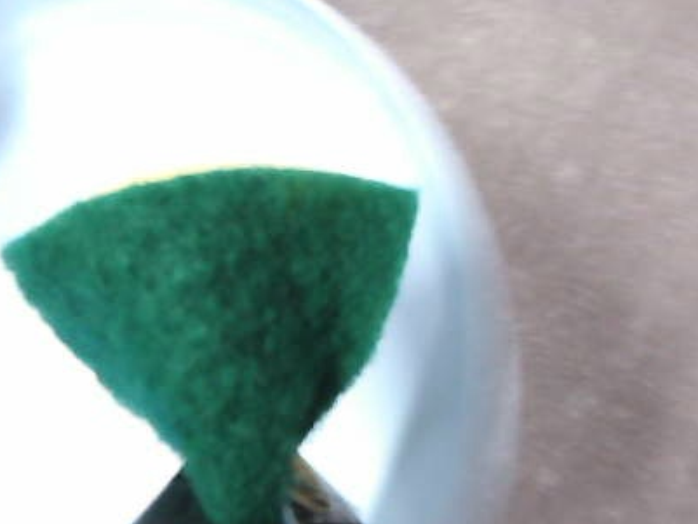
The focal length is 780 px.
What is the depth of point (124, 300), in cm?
10.1
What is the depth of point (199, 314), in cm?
9.8
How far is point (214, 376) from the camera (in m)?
0.097
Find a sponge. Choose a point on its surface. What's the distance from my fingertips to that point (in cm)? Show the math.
Where the fingertips would meet: at (242, 465), depth ≈ 13.4 cm
Sponge: at (223, 298), depth ≈ 9.8 cm
Forward = object depth − fingertip depth = 9.8 − 13.4 = -3.6 cm
Right of the fingertips ≈ -0.2 cm
Down from the fingertips ≈ -2.8 cm
Straight-line distance = √(forward² + right² + down²) = √((-3.6)² + (-0.2)² + (-2.8)²) = 4.6 cm
